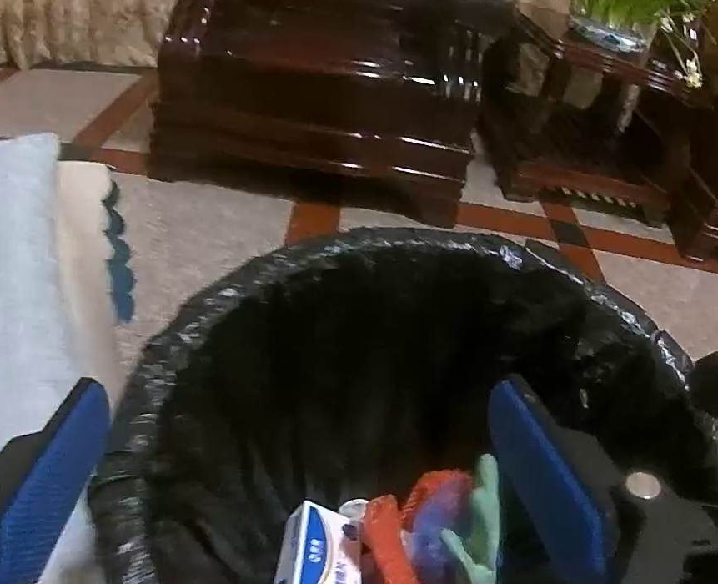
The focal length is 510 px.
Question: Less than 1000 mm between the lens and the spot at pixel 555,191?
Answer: no

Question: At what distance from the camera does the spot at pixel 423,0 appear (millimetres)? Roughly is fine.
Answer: 1380 mm

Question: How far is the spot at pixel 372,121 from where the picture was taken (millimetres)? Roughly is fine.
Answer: 1114 mm

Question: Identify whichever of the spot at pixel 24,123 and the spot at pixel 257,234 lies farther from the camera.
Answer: the spot at pixel 24,123

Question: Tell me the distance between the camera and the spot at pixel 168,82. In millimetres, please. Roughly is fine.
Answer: 1067 mm

